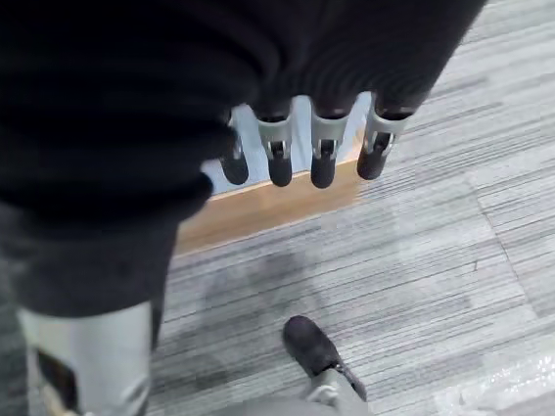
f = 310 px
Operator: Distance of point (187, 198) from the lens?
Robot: Depth: 70 millimeters.
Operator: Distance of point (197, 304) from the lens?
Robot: Depth: 567 millimeters.
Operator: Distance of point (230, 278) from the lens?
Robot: Depth: 587 millimeters.
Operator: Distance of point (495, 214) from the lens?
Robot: Depth: 608 millimeters.
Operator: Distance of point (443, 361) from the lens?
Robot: Depth: 522 millimeters.
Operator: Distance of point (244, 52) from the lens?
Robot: Depth: 63 millimeters.
